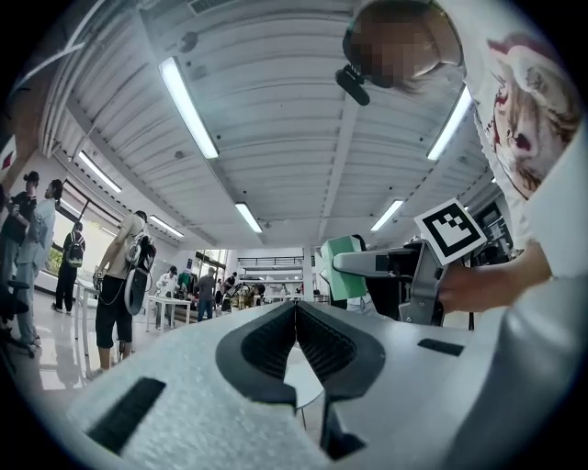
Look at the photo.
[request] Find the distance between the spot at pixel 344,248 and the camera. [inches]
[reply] 8.3 inches
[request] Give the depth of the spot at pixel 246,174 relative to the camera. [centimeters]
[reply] 224.0 centimeters
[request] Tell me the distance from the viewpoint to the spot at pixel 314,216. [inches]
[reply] 137.0 inches
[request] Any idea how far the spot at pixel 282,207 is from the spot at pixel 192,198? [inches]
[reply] 81.9 inches
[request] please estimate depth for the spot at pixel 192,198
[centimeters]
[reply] 265.9 centimeters
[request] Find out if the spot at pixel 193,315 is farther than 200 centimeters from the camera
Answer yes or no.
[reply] yes
